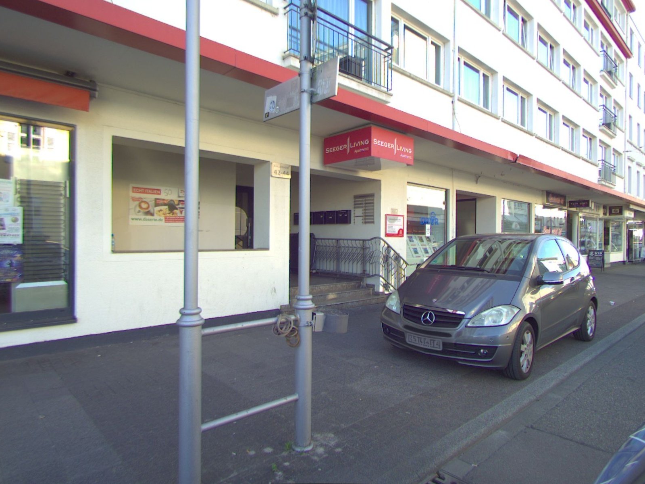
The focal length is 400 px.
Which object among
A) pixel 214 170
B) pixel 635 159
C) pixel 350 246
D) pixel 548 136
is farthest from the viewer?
pixel 635 159

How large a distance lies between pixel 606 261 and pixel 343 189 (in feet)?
54.7

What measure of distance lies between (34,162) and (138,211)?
8.51 ft

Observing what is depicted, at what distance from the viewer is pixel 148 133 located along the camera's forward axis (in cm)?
557

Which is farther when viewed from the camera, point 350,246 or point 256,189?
point 350,246

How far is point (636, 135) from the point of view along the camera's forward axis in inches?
1061

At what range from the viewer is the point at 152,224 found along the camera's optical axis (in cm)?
760

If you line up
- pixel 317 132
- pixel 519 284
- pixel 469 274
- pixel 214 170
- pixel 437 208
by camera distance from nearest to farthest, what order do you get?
pixel 317 132, pixel 519 284, pixel 469 274, pixel 214 170, pixel 437 208

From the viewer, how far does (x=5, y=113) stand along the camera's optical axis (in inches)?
181

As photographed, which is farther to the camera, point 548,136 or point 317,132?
point 548,136

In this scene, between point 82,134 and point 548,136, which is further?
point 548,136

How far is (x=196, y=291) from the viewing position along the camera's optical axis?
6.12 metres

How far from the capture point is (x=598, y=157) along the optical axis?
21.2 m

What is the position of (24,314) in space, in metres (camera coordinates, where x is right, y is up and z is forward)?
(-3.52, -0.83, 4.73)

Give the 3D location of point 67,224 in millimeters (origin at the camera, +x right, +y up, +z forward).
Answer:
(-3253, 222, 5094)

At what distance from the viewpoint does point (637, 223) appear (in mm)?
30359

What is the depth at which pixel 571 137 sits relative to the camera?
61.3 feet

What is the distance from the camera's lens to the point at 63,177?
509 cm

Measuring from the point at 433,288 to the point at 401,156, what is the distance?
3183 millimetres

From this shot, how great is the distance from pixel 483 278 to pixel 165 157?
20.2 ft

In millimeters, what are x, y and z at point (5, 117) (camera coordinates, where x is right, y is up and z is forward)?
(-3635, 1367, 4561)

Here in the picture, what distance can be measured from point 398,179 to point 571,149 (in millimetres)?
12754

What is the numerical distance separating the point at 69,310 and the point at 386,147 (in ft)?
17.4
